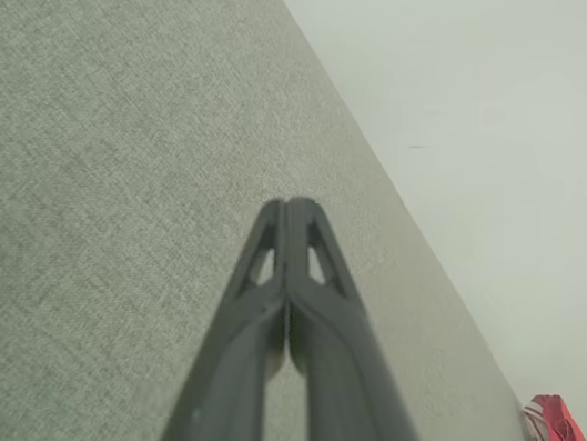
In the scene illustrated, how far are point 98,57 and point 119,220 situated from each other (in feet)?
0.215

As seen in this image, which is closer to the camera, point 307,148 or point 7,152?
point 7,152

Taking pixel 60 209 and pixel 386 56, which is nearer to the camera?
pixel 60 209

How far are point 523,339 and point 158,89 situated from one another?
30.14 inches

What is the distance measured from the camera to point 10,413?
0.139 m

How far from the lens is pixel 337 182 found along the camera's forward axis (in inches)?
14.19

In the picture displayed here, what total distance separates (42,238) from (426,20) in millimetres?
527

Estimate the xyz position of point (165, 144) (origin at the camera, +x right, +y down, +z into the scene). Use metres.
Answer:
(-0.052, -0.031, 0.217)

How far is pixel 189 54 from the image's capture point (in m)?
0.256

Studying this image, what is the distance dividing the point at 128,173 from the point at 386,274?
22.7 centimetres

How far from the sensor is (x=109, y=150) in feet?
0.624

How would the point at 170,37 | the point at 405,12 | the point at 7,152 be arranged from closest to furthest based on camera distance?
the point at 7,152 → the point at 170,37 → the point at 405,12

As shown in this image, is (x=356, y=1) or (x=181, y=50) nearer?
(x=181, y=50)

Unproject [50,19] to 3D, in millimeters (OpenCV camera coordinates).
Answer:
(-86, -71, 186)

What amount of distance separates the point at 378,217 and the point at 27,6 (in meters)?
0.292

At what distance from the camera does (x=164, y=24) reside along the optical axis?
247mm

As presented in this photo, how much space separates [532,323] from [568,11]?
1.491ft

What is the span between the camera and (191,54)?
257mm

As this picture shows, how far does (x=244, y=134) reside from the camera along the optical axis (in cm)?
27.2

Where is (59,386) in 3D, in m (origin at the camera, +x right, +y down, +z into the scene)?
(-0.066, 0.047, 0.152)

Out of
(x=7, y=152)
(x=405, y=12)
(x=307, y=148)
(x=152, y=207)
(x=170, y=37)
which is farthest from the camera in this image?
(x=405, y=12)

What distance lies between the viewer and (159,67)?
0.231 metres

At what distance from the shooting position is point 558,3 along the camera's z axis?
551mm
